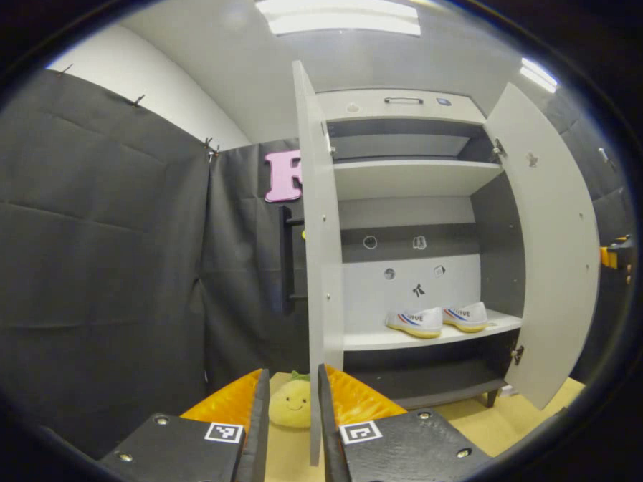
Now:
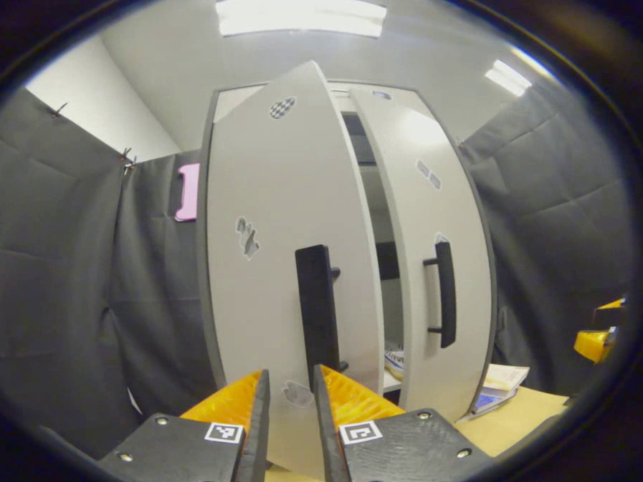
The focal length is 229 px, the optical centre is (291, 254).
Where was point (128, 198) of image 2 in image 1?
[217, 181]
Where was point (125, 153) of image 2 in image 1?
[207, 142]
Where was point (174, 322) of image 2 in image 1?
[262, 291]
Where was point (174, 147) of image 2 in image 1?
[246, 140]
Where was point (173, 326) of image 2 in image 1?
[261, 294]
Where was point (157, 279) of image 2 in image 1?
[249, 253]
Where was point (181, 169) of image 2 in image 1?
[266, 157]
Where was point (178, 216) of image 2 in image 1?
[268, 198]
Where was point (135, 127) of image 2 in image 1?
[208, 120]
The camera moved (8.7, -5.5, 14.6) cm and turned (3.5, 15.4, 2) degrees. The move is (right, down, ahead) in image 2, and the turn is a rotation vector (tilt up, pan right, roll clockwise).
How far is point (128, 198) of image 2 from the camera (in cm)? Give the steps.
In image 1: (217, 181)
Lens distortion: too large to triangulate
Depth by eye: about 94.1 cm
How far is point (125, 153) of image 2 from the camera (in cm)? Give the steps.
In image 1: (207, 142)
Lens distortion: too large to triangulate
Depth by eye: about 97.9 cm
